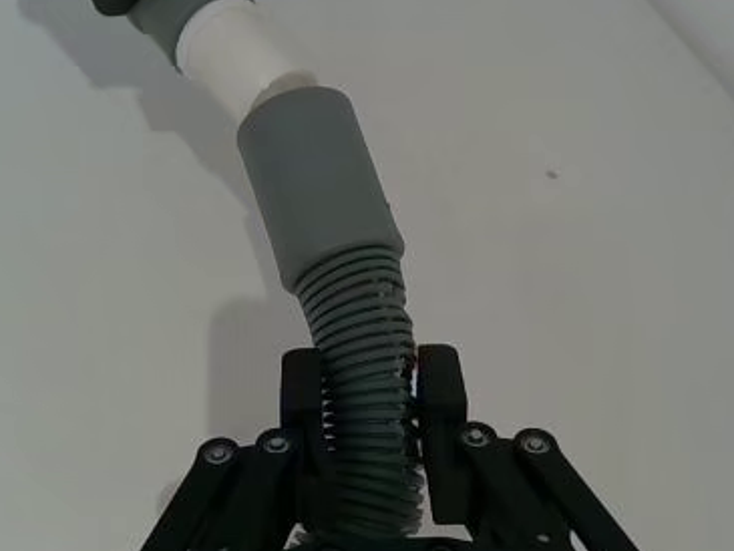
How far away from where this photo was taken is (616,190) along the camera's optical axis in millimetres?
371

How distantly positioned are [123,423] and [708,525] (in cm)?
21.6

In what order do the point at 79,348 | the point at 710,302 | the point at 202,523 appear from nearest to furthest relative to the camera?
the point at 202,523, the point at 79,348, the point at 710,302

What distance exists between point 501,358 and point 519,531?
179 millimetres

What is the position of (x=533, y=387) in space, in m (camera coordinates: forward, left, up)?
(0.307, -0.064, -0.043)

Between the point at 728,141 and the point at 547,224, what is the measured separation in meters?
0.124

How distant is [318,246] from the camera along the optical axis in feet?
0.571

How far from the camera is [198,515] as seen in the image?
135 mm

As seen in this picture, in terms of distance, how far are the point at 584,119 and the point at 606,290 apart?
96mm

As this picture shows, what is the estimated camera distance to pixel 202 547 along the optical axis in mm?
128

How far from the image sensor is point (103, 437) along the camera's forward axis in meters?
0.248

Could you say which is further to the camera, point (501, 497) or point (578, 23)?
point (578, 23)

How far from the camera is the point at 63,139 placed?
0.304m

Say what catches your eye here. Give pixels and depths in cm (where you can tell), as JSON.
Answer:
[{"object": "grey cuff", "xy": [318, 190]}, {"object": "ribbed hose", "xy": [369, 393], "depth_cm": 16.6}]

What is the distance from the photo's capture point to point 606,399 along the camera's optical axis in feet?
1.028

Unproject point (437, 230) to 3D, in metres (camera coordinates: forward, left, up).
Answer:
(0.335, -0.029, 0.019)

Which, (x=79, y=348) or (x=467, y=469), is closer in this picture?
(x=467, y=469)

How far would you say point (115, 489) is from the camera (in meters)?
0.240
